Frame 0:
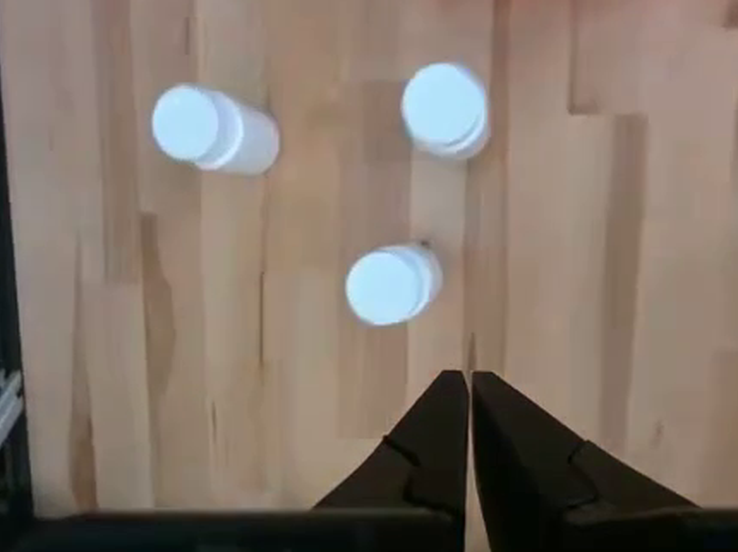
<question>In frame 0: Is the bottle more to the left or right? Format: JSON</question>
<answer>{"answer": "left"}</answer>
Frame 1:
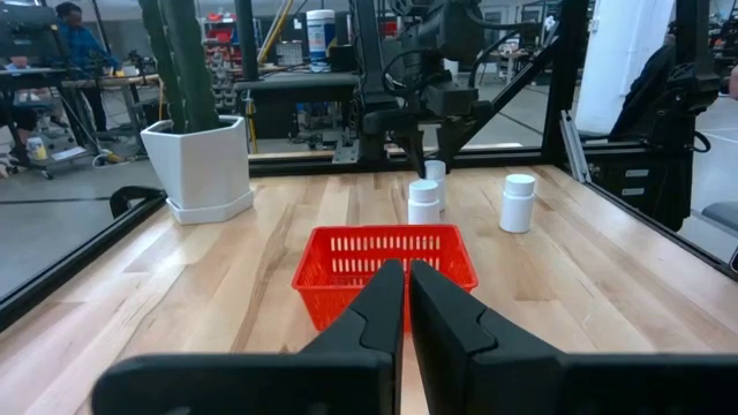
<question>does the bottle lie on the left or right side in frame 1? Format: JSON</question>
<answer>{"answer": "right"}</answer>
